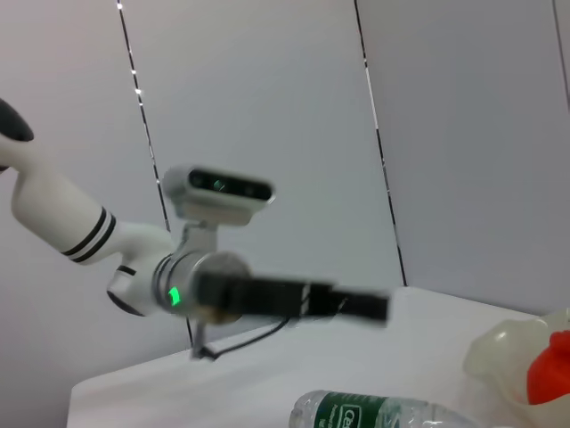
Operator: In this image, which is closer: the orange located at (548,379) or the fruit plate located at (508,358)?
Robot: orange
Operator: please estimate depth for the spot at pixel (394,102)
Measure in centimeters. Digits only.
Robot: 92.6
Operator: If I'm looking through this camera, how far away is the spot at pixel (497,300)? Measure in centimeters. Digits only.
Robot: 79.5
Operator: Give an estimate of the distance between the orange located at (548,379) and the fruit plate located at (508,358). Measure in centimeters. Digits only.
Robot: 7.7
